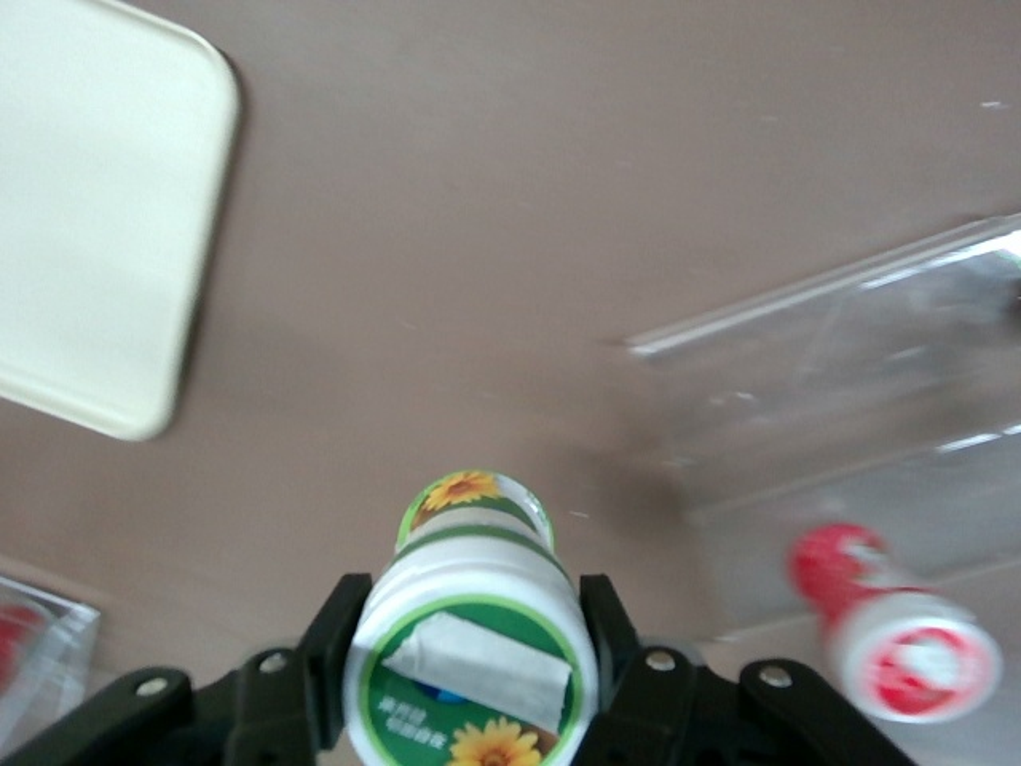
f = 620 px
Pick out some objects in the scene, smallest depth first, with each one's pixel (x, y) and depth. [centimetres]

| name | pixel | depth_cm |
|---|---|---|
| red white bottle | [897, 648] | 25.0 |
| white tray | [117, 120] | 37.3 |
| clear plastic container | [881, 394] | 39.5 |
| clear plastic container | [47, 639] | 45.8 |

